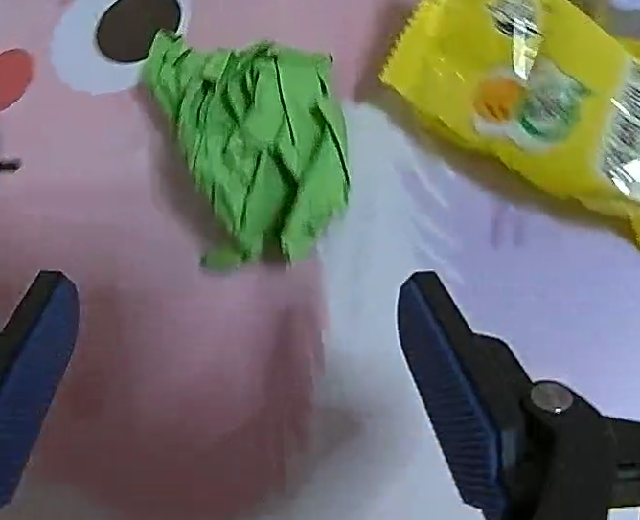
**What's the camera's distance to the spot at pixel (213, 66) in centimeters? Tell me briefly.**
Approximately 17.5 centimeters.

**How far back from the lens is the spot at pixel (381, 141) in centimeters? Tell me briefly.**
Approximately 20.3 centimeters.

**What's the length of the vector from the spot at pixel (69, 83) to the spot at pixel (618, 218) in centimeters? Tell me briefly.**
Roughly 22.5 centimeters in a straight line.

**Between the spot at pixel (381, 141) and the spot at pixel (213, 66), how far is it in centimeters? Tell me briefly.**
Around 6.5 centimeters.

